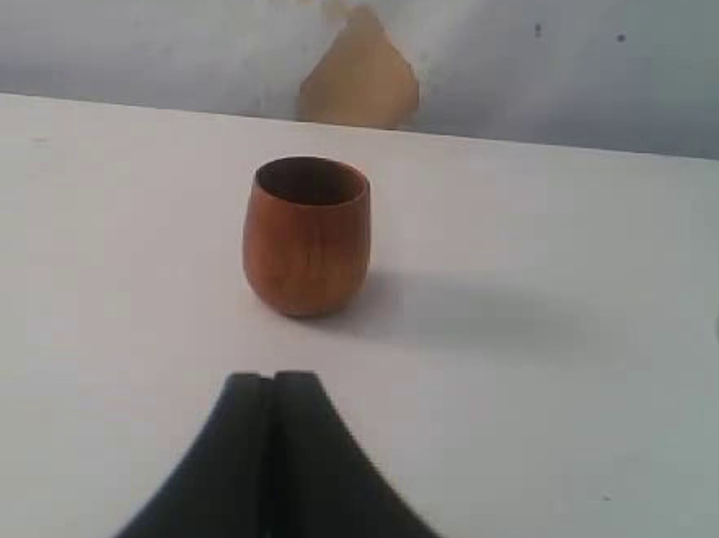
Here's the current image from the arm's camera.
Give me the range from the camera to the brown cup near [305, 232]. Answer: 422 mm
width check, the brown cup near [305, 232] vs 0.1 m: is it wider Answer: no
